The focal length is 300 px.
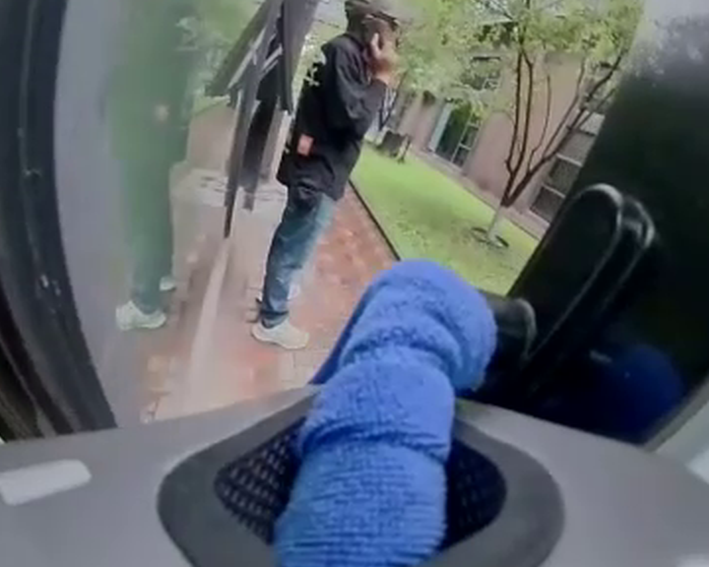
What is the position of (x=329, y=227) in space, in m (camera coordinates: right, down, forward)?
(-0.248, -0.558, 2.921)

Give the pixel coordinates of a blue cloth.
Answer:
(371, 479)

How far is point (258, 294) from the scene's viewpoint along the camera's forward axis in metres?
1.814

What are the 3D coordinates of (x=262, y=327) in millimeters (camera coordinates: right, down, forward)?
(-492, 244, 1575)

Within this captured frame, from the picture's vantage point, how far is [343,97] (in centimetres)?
92.3

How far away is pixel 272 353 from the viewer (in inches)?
59.31

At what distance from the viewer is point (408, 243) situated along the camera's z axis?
310.9 cm

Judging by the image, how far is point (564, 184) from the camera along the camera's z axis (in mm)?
5418

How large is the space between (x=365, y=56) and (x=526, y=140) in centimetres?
329.1

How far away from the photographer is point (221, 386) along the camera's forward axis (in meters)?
1.270

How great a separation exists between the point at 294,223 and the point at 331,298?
867 millimetres

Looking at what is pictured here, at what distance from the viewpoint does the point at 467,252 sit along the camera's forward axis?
334.7cm

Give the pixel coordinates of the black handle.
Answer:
(581, 268)

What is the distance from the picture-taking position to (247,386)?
4.318 ft
